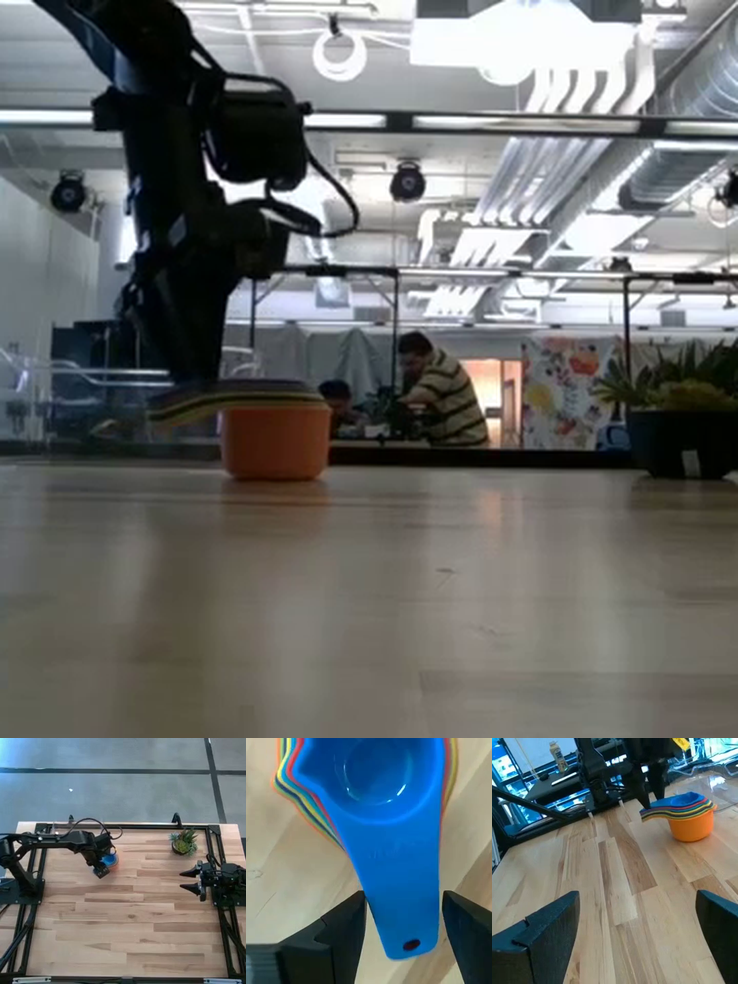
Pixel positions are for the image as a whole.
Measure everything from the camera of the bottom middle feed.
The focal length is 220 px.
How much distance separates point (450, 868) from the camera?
17.3 centimetres

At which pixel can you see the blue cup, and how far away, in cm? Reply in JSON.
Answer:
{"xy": [386, 799], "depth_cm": 9.6}

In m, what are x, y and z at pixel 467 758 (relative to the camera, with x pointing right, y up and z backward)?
(0.073, 0.076, -0.158)

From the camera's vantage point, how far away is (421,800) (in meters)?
0.09

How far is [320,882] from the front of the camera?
168mm

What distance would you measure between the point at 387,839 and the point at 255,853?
111mm

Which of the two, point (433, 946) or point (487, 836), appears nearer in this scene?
point (433, 946)

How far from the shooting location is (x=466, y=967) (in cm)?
7.9

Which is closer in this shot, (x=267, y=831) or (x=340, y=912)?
(x=340, y=912)

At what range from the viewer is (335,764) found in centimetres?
9.1

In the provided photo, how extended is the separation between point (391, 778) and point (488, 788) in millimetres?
108

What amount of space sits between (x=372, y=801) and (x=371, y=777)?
0.034 ft

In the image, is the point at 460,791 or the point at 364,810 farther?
the point at 460,791

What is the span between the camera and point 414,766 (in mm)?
93

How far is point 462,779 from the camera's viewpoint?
6.31 inches

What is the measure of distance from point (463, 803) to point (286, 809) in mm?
129

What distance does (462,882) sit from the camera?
0.18 metres

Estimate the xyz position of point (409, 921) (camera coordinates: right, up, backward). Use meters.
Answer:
(0.020, -0.030, -0.107)
